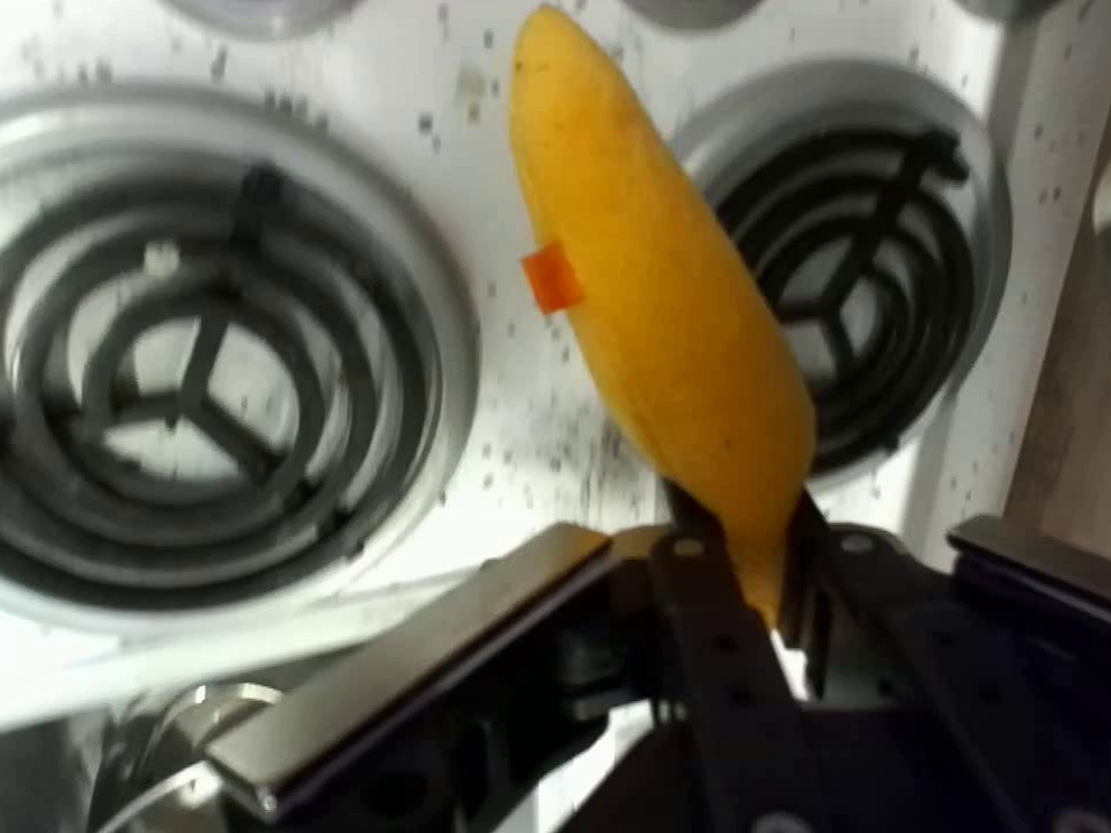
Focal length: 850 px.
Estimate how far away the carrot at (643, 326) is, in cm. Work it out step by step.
Real size ≈ 3.3 cm
Edges: (585, 365), (743, 262)
Apparent size = √((743 - 585)² + (365 - 262)²) = 189 px
Distance = focal length × real size / apparent size = 850 × 3.3 / 189 = 14.8 cm
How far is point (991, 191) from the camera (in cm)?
25.9
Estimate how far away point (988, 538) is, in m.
0.13
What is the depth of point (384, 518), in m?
0.23
